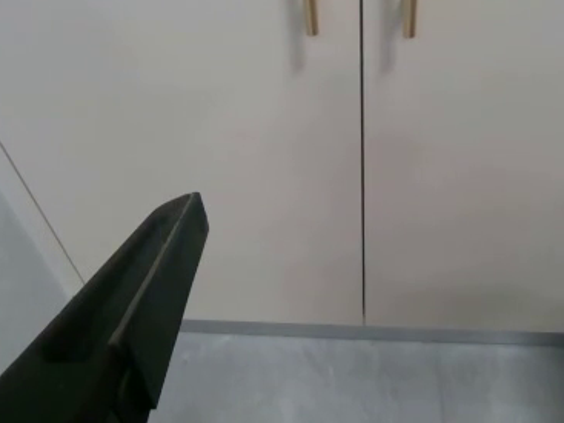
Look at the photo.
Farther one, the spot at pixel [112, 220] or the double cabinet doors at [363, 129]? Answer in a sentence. Of the spot at pixel [112, 220] and the double cabinet doors at [363, 129], the more remote from the camera is the spot at pixel [112, 220].
